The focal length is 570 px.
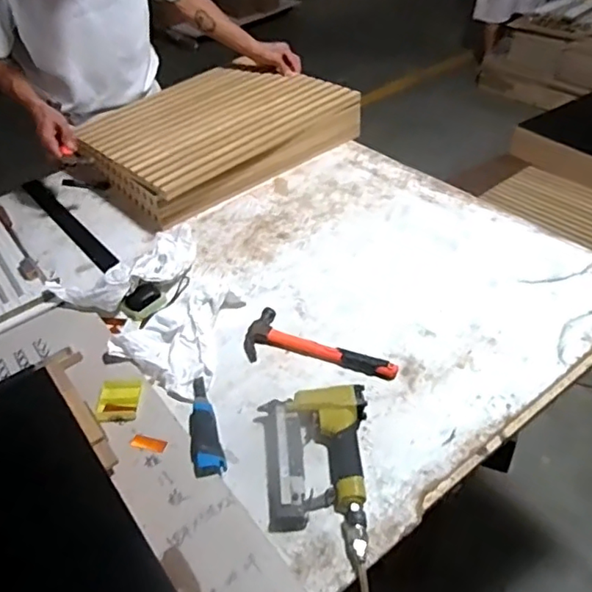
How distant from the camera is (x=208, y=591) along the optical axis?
25.33 inches

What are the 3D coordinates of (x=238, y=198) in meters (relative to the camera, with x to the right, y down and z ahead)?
(-0.135, -0.224, 1.304)

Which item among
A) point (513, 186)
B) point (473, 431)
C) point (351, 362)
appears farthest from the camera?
point (513, 186)

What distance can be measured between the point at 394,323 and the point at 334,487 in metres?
0.327

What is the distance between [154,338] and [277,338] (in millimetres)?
212

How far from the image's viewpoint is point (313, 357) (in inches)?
36.28

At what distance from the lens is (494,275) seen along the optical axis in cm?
105.1

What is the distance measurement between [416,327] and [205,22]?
1067 mm

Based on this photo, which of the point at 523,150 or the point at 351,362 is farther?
the point at 523,150

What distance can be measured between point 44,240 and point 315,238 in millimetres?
603

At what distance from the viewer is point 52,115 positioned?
1.229 meters

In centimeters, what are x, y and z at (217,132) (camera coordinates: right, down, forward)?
(-19.3, -39.7, 137.7)

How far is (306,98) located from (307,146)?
0.139 m

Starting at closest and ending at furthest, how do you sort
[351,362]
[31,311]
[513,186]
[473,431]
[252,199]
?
1. [473,431]
2. [351,362]
3. [31,311]
4. [252,199]
5. [513,186]

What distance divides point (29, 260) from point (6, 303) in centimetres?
16.8

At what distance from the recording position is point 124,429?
0.815 metres

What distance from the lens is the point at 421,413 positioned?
834 mm

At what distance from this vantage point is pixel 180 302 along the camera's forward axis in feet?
3.341

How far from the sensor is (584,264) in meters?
1.052

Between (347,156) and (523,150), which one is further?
(523,150)

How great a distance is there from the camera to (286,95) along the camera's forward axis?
1.444m

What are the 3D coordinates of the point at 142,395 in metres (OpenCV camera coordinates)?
(-0.239, 0.154, 0.862)

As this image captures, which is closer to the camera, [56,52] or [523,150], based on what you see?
[56,52]
